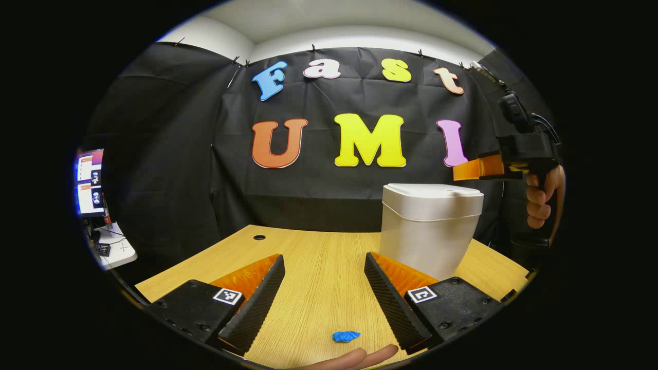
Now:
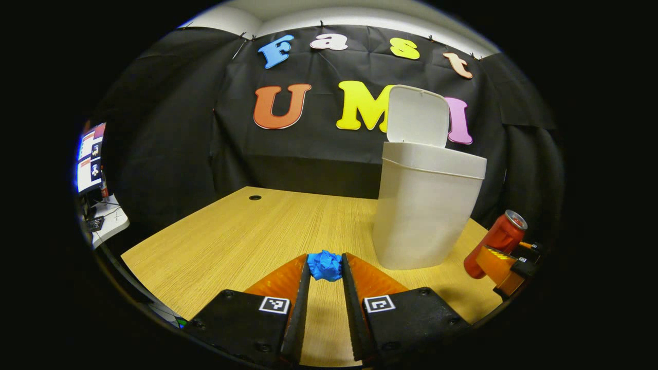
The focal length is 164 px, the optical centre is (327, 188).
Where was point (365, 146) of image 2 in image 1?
[364, 182]
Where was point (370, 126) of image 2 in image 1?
[368, 161]
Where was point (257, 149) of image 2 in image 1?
[258, 187]
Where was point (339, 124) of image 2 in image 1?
[337, 161]
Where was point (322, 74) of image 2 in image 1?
[317, 106]
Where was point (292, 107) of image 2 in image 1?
[290, 145]
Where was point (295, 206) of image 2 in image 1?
[300, 246]
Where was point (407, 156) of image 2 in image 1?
[406, 206]
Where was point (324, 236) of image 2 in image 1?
[331, 274]
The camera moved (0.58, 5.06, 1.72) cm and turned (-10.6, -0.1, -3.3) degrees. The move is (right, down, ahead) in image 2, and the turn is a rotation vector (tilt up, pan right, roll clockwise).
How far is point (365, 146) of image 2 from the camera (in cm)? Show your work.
In image 1: (364, 182)
Lens distortion: too large to triangulate
Estimated depth: about 66.9 cm
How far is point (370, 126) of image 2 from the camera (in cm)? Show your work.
In image 1: (368, 161)
Lens distortion: too large to triangulate
Estimated depth: about 64.9 cm
